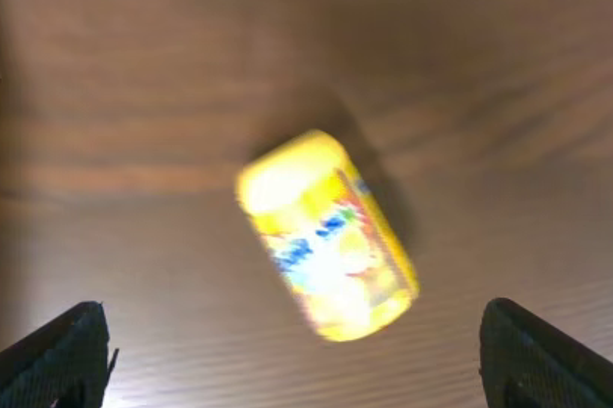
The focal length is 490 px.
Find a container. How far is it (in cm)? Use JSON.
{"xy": [307, 201], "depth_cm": 22.5}
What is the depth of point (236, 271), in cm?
27.2
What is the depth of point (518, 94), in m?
0.303
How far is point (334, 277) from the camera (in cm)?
22.3
